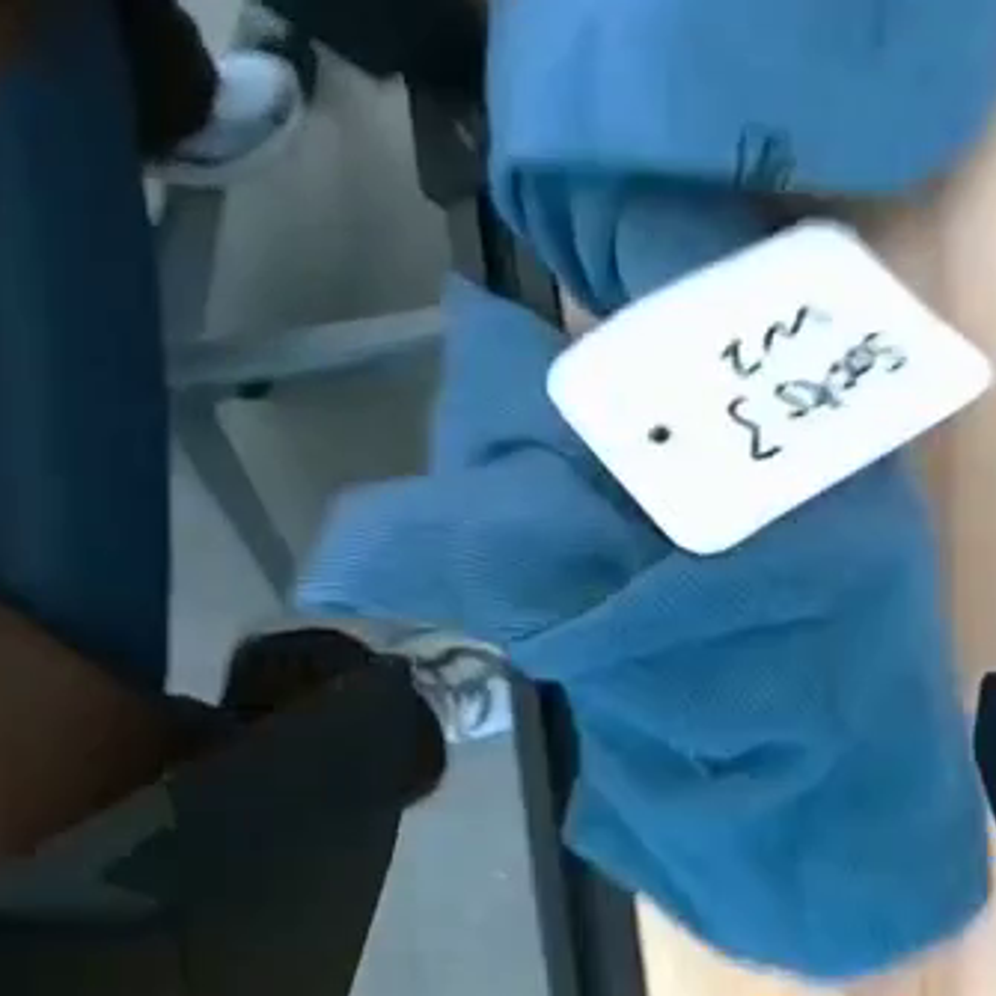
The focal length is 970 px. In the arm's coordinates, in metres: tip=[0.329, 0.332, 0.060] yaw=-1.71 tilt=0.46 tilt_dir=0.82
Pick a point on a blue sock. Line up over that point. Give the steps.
Blue sock: at (756, 685)
Going straight down, the gripper lands at: (724, 686)
Gap right in the picture ≈ 0.004 m
Gap up in the picture ≈ 0.001 m
Picture right, in the arm's axes = (cos(yaw), sin(yaw)) = (cos(-1.71), sin(-1.71)) = (-0.139, -0.990)
Picture up, in the arm's axes = (-sin(yaw), cos(yaw)) = (0.990, -0.139)
Move = gap right × picture right + gap up × picture up = 0.004 × (-0.139, -0.990) + 0.001 × (0.990, -0.139) = (0.000, -0.004) m
Goal = tip + move = (0.329, 0.332) + (0.000, -0.004) = (0.329, 0.328) m
Length of the move = √(0.000² + (-0.004)²) = 0.004 m
Lined up already (within 0.02 m)? 0.004 < 0.02, so yes
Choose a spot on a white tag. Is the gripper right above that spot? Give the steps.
White tag: at (771, 387)
Going straight down, the gripper lands at: (724, 686)
Gap right in the picture ≈ 0.004 m
Gap up in the picture ≈ 0.037 m
Picture right, in the arm's axes = (cos(yaw), sin(yaw)) = (cos(-1.71), sin(-1.71)) = (-0.139, -0.990)
Picture up, in the arm's axes = (-sin(yaw), cos(yaw)) = (0.990, -0.139)
Move = gap right × picture right + gap up × picture up = 0.004 × (-0.139, -0.990) + 0.037 × (0.990, -0.139) = (0.036, -0.009) m
Goal = tip + move = (0.329, 0.332) + (0.036, -0.009) = (0.365, 0.323) m
Length of the move = √(0.036² + (-0.009)²) = 0.037 m
Lined up (within 0.02 m)? 0.037 ≥ 0.02, so no
